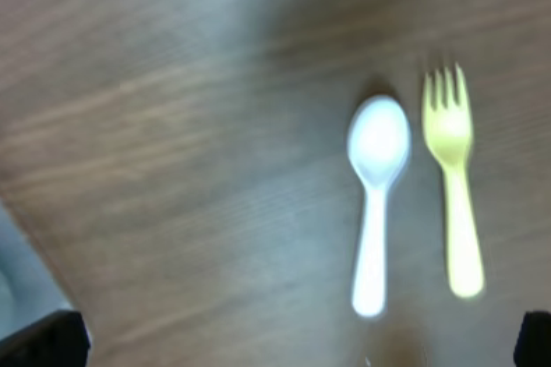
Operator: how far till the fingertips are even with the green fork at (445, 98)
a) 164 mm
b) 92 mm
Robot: a
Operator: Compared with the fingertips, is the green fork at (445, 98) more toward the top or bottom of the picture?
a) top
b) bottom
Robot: a
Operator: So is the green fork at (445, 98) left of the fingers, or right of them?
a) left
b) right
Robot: b
